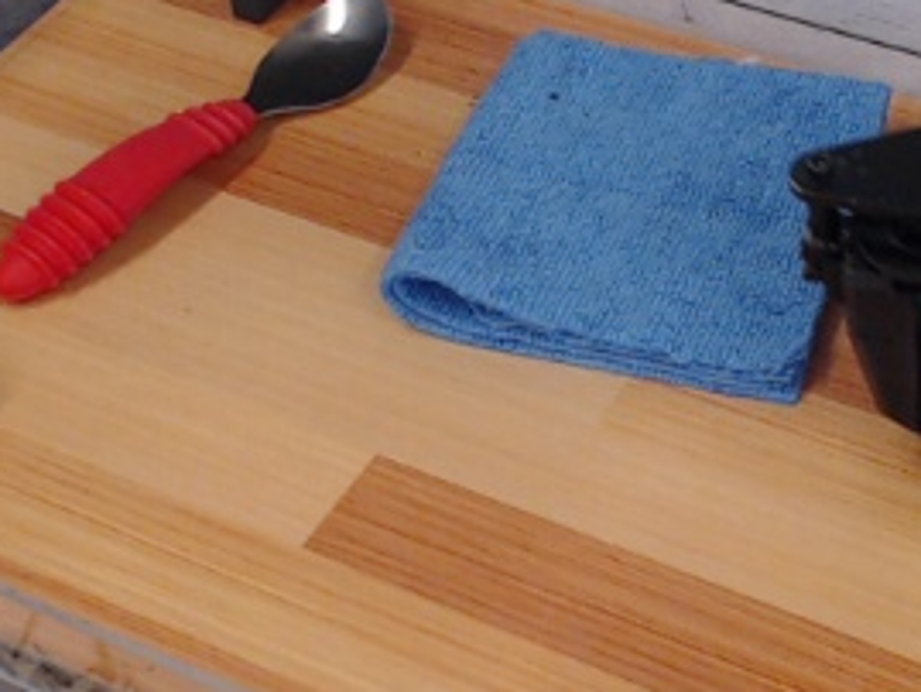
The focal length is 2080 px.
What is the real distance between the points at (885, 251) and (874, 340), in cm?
2.1
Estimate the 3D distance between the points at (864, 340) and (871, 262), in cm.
2.0
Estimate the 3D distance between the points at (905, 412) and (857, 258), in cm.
4.5
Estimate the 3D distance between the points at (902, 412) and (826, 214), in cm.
5.2
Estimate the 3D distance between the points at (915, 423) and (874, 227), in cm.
5.2
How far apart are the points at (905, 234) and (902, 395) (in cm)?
3.8
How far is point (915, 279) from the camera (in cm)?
41.4
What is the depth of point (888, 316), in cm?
41.9
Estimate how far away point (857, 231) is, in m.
0.41
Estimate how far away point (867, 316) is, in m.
0.42
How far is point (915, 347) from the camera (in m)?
0.42
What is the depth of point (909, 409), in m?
0.44
